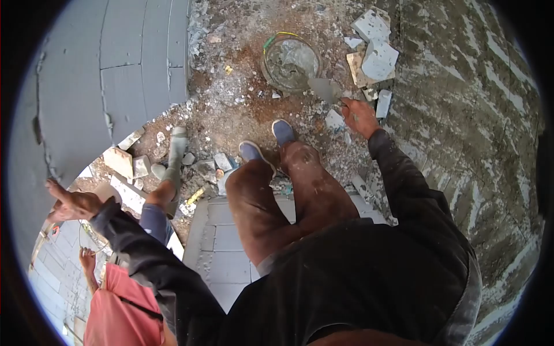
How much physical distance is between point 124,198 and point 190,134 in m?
0.82

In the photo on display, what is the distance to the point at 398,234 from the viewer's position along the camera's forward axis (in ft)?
0.68

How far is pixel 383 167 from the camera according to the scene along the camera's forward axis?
38.7 centimetres

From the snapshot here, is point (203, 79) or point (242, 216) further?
point (203, 79)

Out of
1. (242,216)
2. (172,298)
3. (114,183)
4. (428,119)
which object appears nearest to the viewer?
(172,298)

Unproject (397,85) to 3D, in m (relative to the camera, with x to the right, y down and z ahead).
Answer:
(0.772, -0.591, 0.867)

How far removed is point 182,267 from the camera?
0.959 feet

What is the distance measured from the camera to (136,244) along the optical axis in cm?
23.7

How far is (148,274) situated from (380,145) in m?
0.58

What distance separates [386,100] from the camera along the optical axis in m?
0.85

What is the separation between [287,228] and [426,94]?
1.01 m

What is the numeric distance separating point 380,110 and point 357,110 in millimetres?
754

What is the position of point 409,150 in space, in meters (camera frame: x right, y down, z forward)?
(0.785, -0.149, 0.861)

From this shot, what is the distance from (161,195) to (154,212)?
0.08 m

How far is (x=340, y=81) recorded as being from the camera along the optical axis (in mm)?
892

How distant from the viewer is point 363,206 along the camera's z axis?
1.21 meters

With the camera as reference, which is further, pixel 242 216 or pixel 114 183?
pixel 114 183

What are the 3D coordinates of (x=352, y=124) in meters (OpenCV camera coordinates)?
(0.199, -0.139, 0.447)

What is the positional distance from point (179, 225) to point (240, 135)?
0.96 metres

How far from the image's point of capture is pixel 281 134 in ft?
3.28

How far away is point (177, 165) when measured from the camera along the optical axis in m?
0.86

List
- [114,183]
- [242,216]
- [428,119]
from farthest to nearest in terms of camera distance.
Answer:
[114,183] > [428,119] > [242,216]
